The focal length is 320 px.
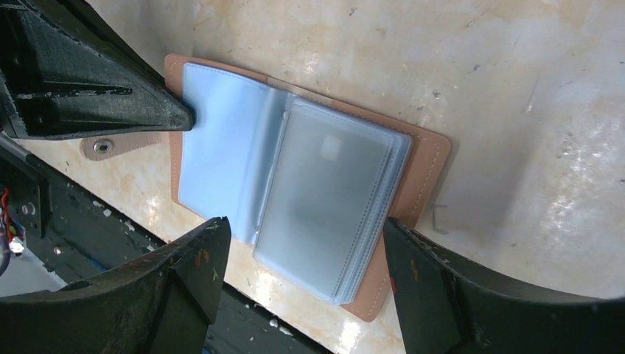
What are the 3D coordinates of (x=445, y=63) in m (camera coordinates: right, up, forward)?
(0.056, 0.049, 0.133)

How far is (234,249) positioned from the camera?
0.214 metres

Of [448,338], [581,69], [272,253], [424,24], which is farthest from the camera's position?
[272,253]

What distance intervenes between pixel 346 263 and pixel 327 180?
0.043m

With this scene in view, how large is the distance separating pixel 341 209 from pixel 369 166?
1.03 inches

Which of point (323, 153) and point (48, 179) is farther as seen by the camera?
point (48, 179)

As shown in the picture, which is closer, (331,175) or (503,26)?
(503,26)

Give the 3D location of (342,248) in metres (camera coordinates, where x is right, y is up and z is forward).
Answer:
(0.015, -0.035, 0.160)

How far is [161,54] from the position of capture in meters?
0.213

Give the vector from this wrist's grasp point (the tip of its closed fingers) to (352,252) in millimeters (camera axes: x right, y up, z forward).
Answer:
(24, -16, 10)

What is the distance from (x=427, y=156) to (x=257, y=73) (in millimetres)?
102

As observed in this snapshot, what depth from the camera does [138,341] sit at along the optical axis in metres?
0.071

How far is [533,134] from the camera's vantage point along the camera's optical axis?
0.404 ft

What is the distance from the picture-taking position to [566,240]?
0.408ft

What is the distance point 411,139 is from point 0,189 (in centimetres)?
43.4

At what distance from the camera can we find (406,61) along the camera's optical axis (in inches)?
5.53

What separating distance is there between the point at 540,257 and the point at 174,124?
0.190 m

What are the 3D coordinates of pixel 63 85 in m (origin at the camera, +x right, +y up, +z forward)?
(-0.123, 0.046, 0.155)

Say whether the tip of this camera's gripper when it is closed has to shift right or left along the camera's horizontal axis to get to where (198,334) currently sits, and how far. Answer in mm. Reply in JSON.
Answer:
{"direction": "left", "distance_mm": 36}

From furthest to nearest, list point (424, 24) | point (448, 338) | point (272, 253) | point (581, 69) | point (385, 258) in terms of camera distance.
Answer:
point (272, 253)
point (385, 258)
point (424, 24)
point (581, 69)
point (448, 338)

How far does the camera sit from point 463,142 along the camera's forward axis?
136mm

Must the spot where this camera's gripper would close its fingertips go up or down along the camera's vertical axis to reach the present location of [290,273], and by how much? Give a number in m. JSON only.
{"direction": "down", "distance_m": 0.032}

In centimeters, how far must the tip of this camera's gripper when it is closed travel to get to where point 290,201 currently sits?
2.5

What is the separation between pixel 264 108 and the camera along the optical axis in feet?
0.545

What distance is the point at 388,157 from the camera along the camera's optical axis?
0.461 ft

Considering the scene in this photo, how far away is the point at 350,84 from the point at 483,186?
0.249 feet

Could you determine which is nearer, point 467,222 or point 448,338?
point 448,338
